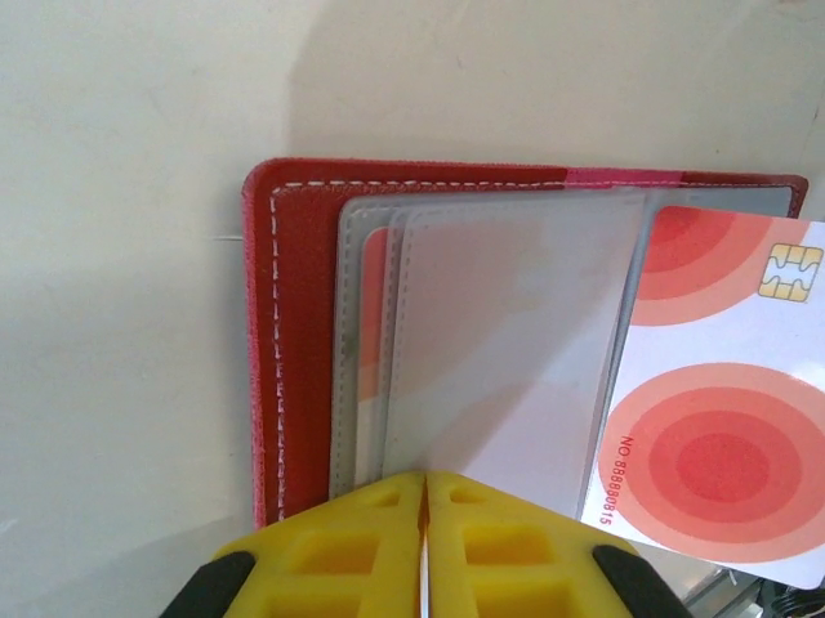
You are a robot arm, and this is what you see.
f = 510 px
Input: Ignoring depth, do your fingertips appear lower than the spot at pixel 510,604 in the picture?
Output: No.
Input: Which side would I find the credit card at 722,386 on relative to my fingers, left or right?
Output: Hmm, right.
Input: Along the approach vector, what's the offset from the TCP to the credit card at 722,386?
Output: Looks like 0.025 m.
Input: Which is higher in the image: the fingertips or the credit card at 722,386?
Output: The credit card at 722,386 is higher in the image.
